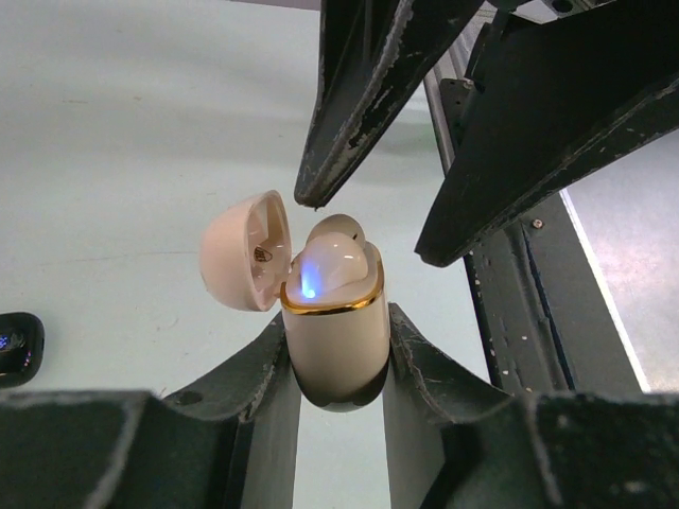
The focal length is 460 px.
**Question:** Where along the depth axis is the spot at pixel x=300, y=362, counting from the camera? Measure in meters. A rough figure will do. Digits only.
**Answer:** 0.09

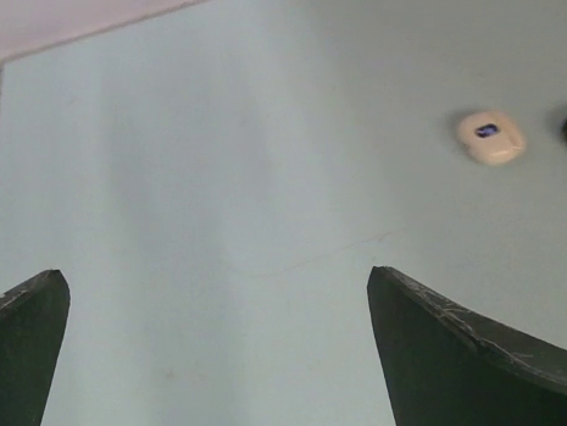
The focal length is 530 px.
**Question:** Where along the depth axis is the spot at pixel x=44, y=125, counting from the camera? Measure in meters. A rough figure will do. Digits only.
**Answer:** 0.58

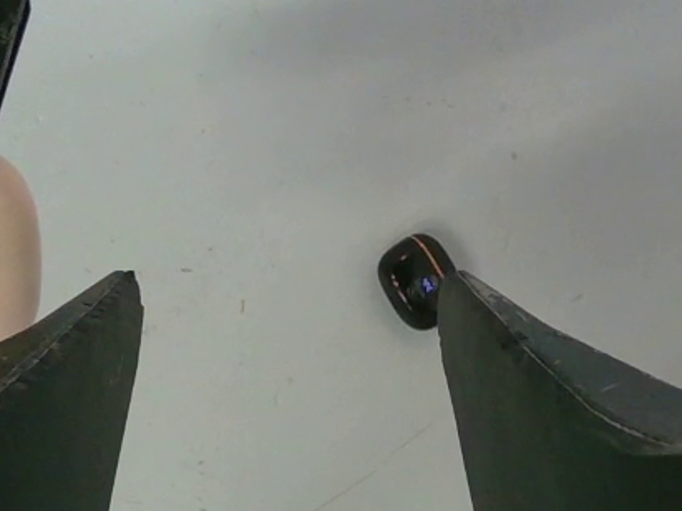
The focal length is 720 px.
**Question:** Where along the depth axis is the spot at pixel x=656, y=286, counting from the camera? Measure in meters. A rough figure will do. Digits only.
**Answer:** 0.53

